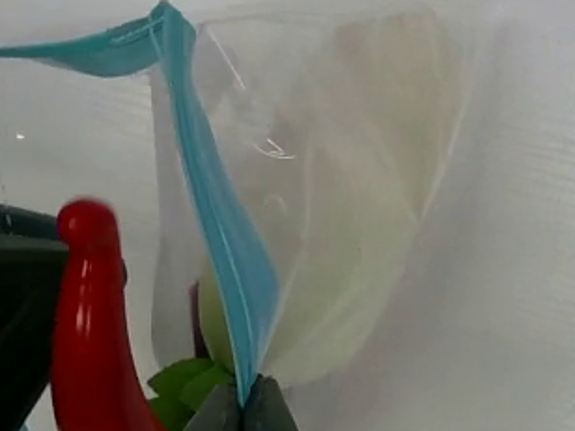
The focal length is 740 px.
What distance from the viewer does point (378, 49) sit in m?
0.289

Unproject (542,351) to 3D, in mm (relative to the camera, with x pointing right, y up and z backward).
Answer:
(96, -51, -276)

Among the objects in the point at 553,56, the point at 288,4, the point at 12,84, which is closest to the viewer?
the point at 553,56

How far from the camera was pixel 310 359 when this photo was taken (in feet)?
0.965

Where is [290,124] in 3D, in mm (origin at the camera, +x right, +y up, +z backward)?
(1, 36, -300)

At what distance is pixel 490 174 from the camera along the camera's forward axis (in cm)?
27.8

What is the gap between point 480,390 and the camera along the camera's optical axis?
283mm

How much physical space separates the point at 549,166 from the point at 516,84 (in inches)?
1.27

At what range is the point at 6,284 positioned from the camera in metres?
0.168

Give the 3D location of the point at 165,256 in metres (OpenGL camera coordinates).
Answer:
(-0.053, -0.018, -0.317)

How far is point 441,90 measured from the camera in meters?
0.282

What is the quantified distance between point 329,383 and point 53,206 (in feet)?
0.476

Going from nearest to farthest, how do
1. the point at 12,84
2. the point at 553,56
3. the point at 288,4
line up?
the point at 553,56, the point at 288,4, the point at 12,84

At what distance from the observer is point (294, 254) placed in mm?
291

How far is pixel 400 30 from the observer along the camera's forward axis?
0.937 ft

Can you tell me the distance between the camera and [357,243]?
29.1 centimetres

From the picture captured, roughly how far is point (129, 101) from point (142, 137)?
16 mm

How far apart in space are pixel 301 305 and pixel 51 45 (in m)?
0.156

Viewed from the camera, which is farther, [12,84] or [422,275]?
[12,84]

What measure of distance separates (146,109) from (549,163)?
16.2cm

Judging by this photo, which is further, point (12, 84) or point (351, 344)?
point (12, 84)

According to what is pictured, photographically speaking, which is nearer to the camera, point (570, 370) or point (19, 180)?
point (570, 370)

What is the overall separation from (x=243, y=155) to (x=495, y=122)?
9.8cm
